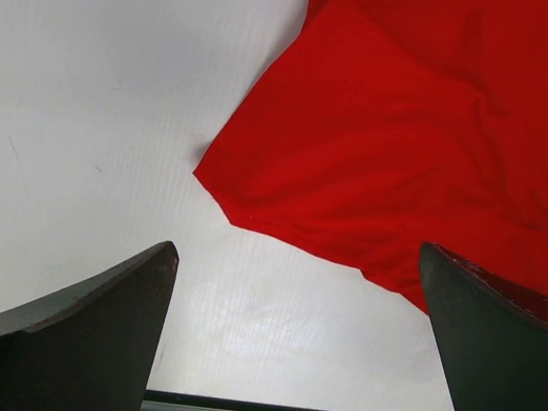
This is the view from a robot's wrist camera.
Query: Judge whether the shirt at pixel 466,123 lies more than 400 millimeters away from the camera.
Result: no
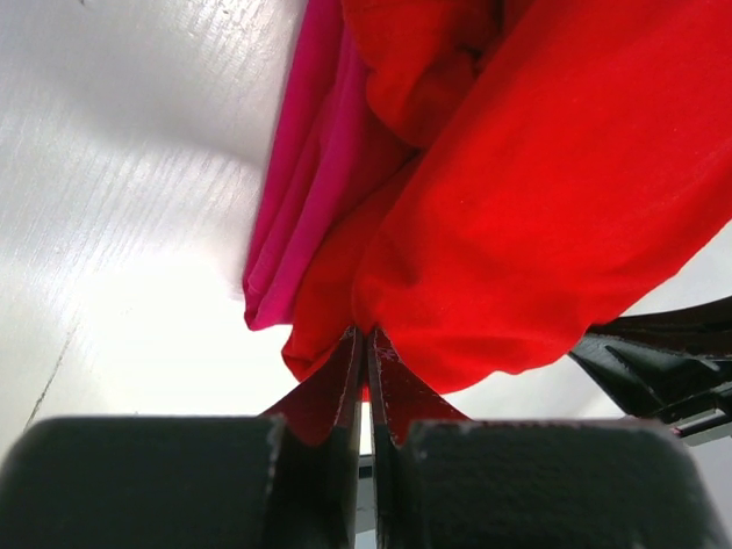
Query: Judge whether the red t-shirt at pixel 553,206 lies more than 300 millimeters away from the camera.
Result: no
